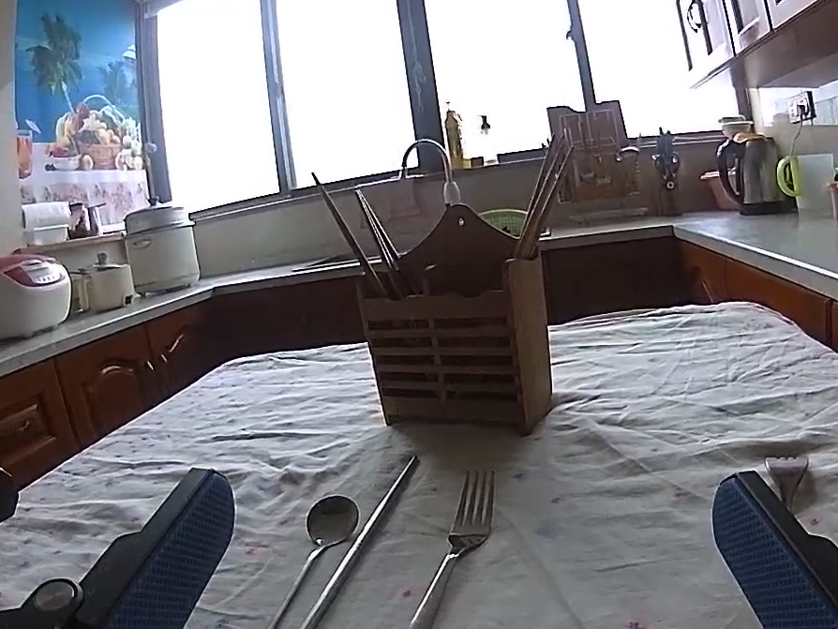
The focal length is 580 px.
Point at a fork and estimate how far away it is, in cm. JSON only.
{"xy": [475, 505], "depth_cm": 35.1}
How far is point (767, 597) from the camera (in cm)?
8.1
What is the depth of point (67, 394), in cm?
109.3
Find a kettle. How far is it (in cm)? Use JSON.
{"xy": [746, 158], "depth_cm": 151.9}
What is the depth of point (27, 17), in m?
1.549
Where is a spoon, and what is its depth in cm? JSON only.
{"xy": [335, 514], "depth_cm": 33.6}
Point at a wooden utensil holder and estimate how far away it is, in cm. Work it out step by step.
Position in the image: (449, 357)
Endpoints: (373, 365), (549, 342)
Size in the image = sqrt((549 - 373)^2 + (365 - 342)^2) = 177 px
Physical size ≈ 15.7 cm
Distance from the camera = focal length * physical size / size in the image = 580 * 15.7 / 177 = 51.4 cm
